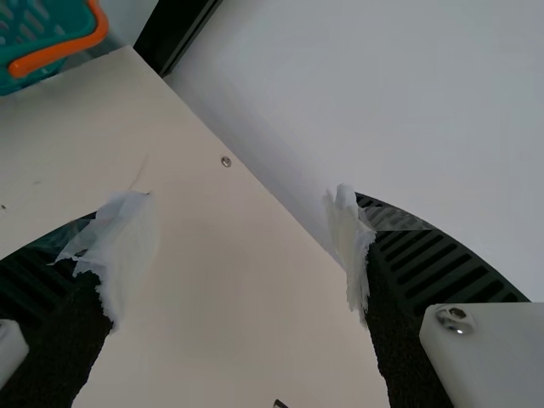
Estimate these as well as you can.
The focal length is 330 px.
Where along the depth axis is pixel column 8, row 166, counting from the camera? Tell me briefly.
Pixel column 8, row 166 sits 10.1 inches from the camera.
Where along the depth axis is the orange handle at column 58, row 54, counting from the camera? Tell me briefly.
The orange handle at column 58, row 54 sits 9.7 inches from the camera.
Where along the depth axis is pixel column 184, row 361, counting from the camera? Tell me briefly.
Pixel column 184, row 361 sits 11.4 inches from the camera.
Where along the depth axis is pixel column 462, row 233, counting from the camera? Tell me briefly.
Pixel column 462, row 233 sits 17.0 inches from the camera.
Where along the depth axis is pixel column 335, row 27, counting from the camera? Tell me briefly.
Pixel column 335, row 27 sits 13.5 inches from the camera.
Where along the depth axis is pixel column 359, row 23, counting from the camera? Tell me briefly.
Pixel column 359, row 23 sits 13.1 inches from the camera.
